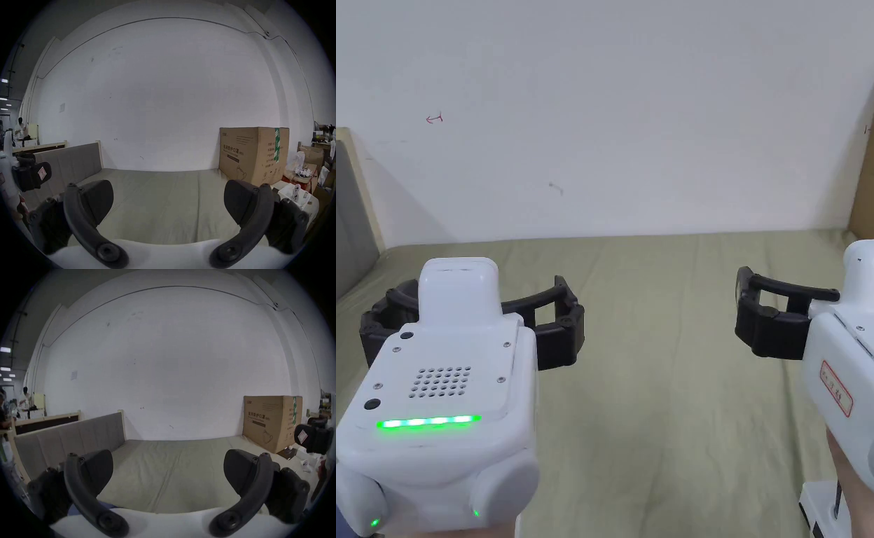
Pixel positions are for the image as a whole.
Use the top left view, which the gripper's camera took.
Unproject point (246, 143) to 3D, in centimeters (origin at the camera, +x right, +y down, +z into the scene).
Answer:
(59.3, 6.9, 59.7)

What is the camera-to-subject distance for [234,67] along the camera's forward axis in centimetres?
100.1

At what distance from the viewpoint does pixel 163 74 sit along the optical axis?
1.064 m

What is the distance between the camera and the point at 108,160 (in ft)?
3.760

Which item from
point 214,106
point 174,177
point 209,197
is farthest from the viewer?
point 214,106

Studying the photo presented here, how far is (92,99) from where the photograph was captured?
1115 mm

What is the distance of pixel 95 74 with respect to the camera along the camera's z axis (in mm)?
1095

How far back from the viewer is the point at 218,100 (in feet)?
3.456

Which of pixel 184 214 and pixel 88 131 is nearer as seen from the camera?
pixel 184 214

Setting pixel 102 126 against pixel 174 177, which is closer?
pixel 174 177

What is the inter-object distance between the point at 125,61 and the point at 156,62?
46.0 centimetres

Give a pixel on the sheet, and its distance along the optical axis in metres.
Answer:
[163, 199], 0.587 metres

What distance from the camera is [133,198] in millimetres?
580

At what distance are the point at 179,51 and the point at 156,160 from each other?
1460mm

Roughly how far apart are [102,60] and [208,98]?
1732mm

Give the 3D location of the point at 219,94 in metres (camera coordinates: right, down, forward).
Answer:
(0.626, -0.493, 1.047)

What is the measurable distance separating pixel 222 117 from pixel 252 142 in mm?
596

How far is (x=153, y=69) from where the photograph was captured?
1.065 m
